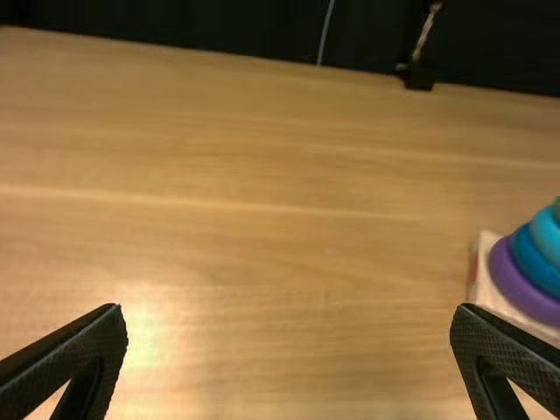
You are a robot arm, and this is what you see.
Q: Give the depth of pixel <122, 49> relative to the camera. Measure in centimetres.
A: 51.0
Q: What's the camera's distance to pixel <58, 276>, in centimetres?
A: 22.7
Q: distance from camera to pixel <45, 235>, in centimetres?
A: 24.9
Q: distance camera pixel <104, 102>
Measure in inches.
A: 15.5
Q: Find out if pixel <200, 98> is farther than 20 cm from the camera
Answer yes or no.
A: yes
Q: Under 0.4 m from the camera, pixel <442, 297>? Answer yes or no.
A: yes
